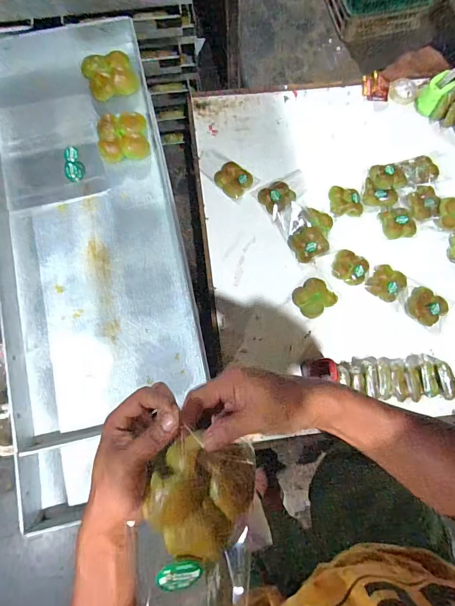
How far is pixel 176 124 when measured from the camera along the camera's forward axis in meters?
1.565

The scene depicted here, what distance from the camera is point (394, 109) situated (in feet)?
4.573

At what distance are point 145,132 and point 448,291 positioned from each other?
1.005m

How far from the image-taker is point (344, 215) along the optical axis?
1.251m

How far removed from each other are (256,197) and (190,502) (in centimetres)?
107.2

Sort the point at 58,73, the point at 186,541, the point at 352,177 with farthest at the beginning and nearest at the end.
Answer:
the point at 352,177
the point at 58,73
the point at 186,541

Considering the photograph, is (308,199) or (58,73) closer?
(58,73)

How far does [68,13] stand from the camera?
1094 mm

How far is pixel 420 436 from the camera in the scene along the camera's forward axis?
35.2 centimetres

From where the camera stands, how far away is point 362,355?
114.5cm

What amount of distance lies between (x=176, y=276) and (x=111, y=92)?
1.411 ft

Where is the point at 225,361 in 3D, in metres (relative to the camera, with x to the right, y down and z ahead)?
(-0.007, 0.176, 1.131)

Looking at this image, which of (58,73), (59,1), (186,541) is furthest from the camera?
(59,1)

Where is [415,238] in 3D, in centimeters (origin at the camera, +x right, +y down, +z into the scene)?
(62.5, -21.4, 123.3)

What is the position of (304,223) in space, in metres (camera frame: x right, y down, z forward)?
(0.241, -0.247, 1.164)

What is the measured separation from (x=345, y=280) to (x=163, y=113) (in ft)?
3.357

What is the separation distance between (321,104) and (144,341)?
1.172 meters

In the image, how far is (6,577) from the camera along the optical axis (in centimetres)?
137.2

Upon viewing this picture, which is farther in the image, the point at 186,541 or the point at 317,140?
the point at 317,140

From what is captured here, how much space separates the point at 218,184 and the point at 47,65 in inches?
22.77

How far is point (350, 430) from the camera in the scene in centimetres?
34.8

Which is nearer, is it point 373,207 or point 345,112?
point 373,207

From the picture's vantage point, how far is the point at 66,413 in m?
0.723
